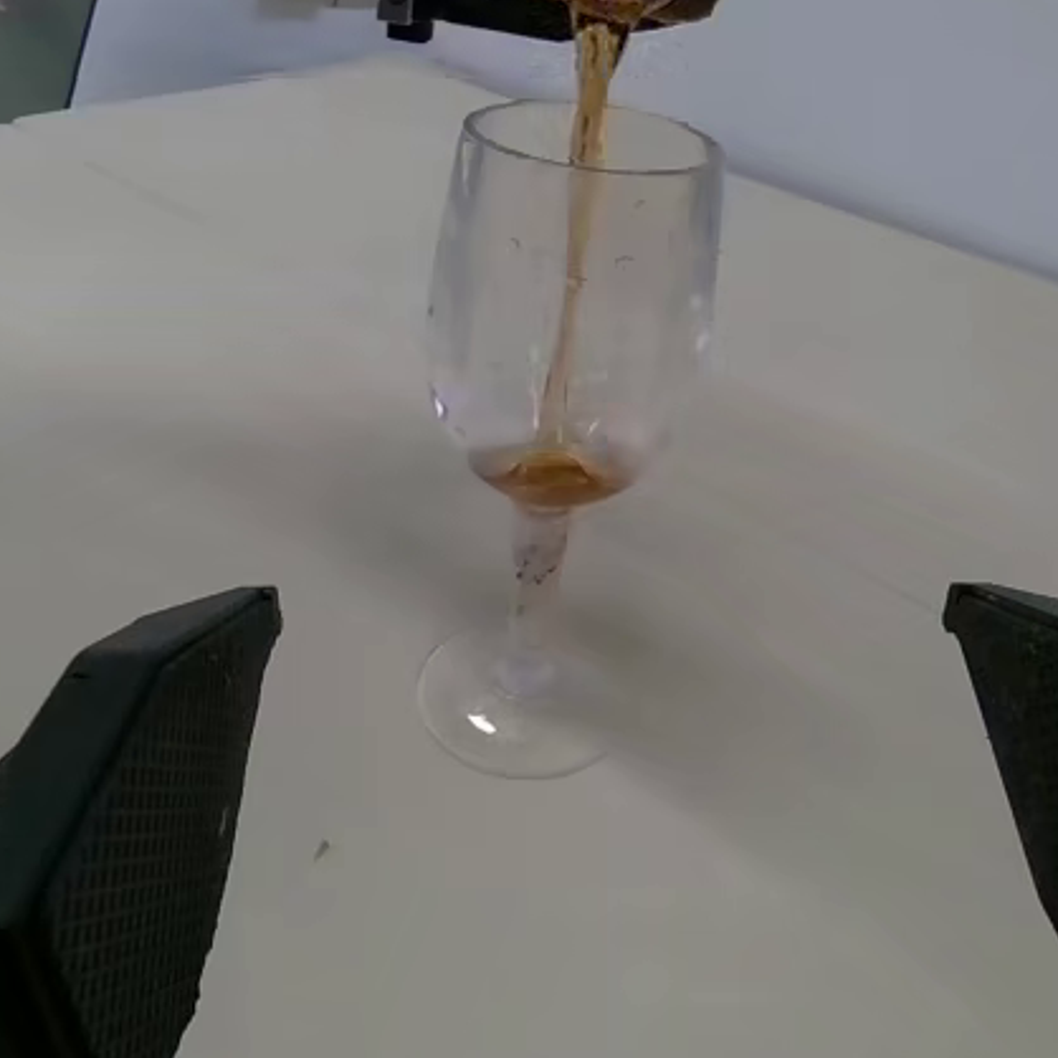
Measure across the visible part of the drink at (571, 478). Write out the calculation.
Real size ≈ 3.7 cm
Edge pixels: (484, 478), (631, 478)
Apparent size = 631 - 484 = 147 px
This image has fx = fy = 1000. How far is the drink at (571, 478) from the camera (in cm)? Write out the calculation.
Distance from the camera = focal length × real size / apparent size = 1000 × 3.7 / 147 = 25.2 cm
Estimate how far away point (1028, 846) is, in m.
0.090
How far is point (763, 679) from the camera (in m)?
0.345
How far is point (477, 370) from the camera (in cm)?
23.6
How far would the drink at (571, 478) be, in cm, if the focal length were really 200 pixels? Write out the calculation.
Distance from the camera = focal length × real size / apparent size = 200 × 3.7 / 147 = 5.0 cm
